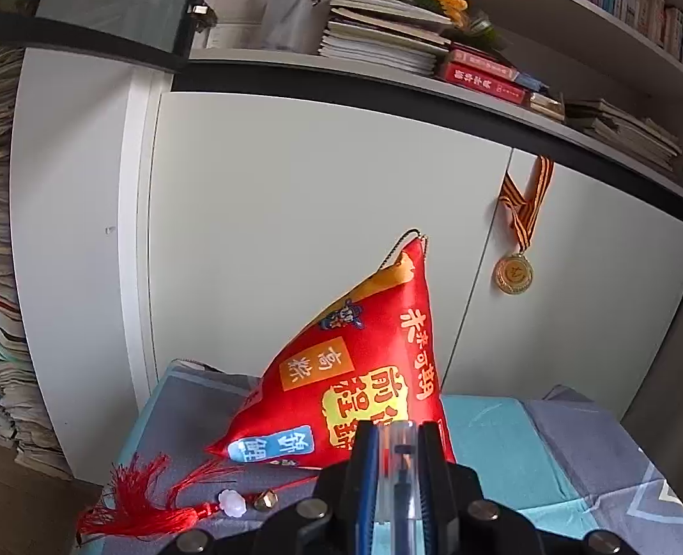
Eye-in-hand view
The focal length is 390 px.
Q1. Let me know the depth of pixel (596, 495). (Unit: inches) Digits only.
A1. 11.3

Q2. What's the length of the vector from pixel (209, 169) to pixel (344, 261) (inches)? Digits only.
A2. 9.5

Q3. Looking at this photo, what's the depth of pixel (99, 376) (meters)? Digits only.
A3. 0.553

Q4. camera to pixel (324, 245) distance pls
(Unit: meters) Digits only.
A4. 0.568

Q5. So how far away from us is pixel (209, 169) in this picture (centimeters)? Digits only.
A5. 52.1

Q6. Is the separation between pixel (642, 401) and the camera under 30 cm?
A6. no

